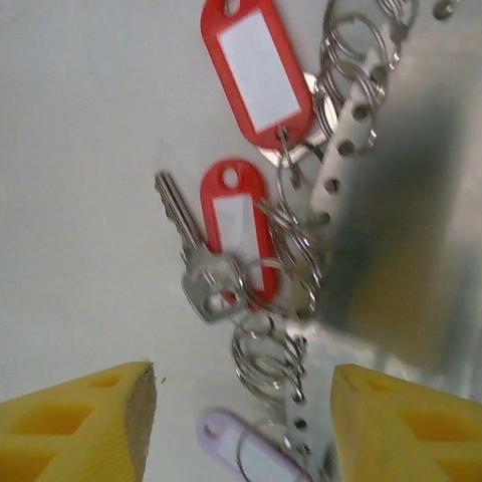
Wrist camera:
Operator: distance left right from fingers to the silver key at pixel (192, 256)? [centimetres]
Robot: Left 1.7cm
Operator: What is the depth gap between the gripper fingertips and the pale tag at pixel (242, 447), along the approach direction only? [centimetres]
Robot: 2.6cm
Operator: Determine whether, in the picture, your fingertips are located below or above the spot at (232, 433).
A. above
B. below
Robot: A. above
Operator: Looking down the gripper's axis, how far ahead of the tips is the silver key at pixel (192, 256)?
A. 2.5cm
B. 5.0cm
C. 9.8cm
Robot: B. 5.0cm
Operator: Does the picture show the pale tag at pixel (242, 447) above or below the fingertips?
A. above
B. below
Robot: B. below
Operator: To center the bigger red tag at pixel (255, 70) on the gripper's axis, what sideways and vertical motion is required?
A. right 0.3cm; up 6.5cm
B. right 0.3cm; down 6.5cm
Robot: A. right 0.3cm; up 6.5cm
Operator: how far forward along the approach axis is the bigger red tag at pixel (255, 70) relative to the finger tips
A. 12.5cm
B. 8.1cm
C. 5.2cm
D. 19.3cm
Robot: C. 5.2cm
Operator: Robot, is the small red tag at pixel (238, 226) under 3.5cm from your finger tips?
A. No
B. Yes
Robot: A. No
